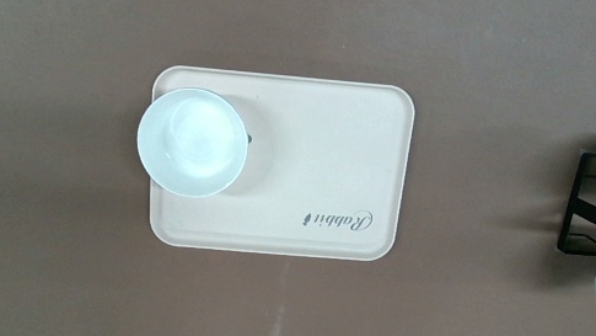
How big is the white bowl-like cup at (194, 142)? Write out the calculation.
Actual span ≈ 11.8 cm
Opposite edges: (138, 142), (247, 142)
Span in the image = 247 − 138 = 109 px
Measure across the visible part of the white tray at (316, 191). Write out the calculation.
Actual span ≈ 22.0 cm
Opposite edges: (269, 253), (286, 76)
Span in the image = √((286 − 269)² + (253 − 76)²) = 178 px
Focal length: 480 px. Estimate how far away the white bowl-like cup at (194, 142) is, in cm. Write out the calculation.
Distance from the camera = focal length × actual span ÷ span in the image = 480 × 11.8 ÷ 109 = 52.0 cm
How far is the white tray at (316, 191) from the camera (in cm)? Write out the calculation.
Distance from the camera = focal length × actual span ÷ span in the image = 480 × 22.0 ÷ 178 = 59.3 cm
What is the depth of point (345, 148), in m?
0.58
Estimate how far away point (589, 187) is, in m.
0.59
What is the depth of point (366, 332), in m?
0.64
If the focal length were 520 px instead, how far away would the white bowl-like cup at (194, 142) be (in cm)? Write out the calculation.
Distance from the camera = focal length × actual span ÷ span in the image = 520 × 11.8 ÷ 109 = 56.3 cm
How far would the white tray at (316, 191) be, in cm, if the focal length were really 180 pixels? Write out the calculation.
Distance from the camera = focal length × actual span ÷ span in the image = 180 × 22.0 ÷ 178 = 22.2 cm
